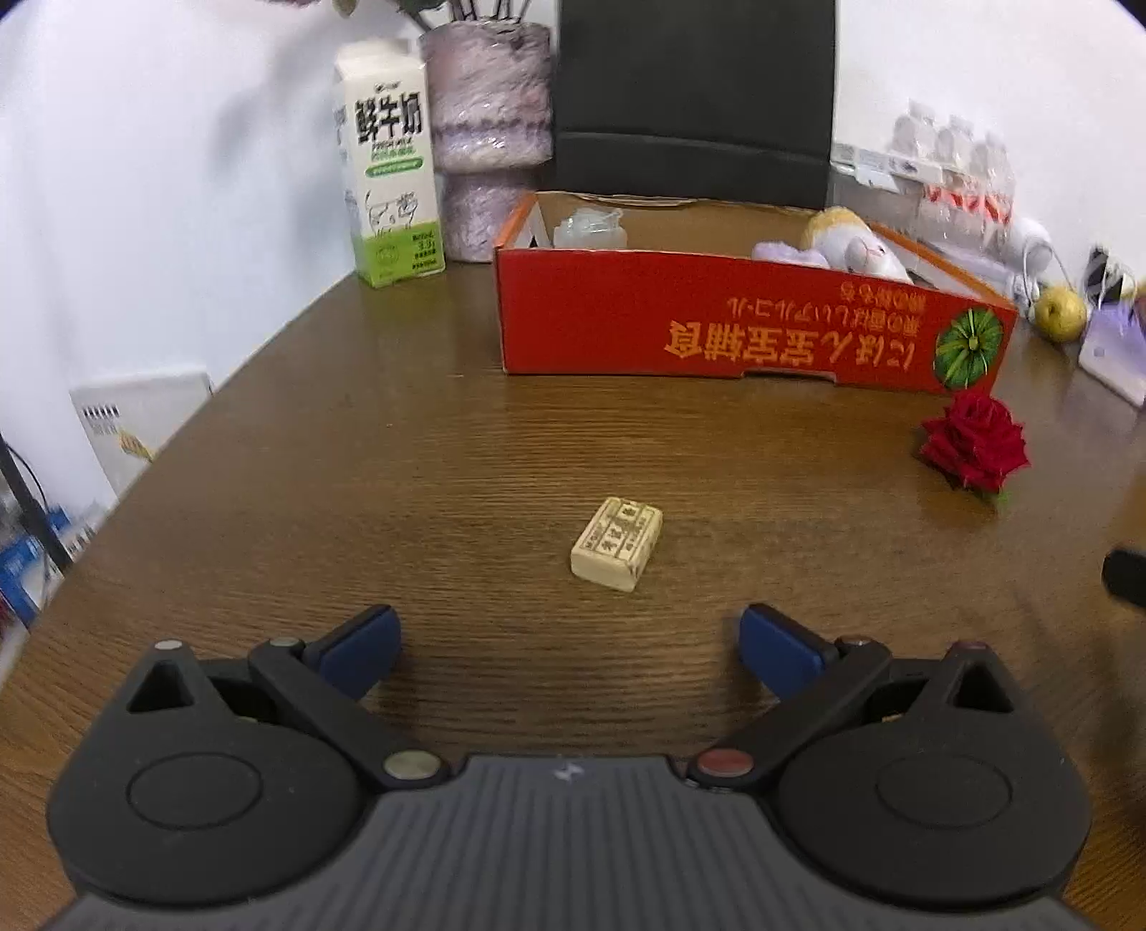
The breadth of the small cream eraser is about 0.9 inches.
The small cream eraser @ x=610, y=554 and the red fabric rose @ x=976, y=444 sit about 7.1 inches from each other.
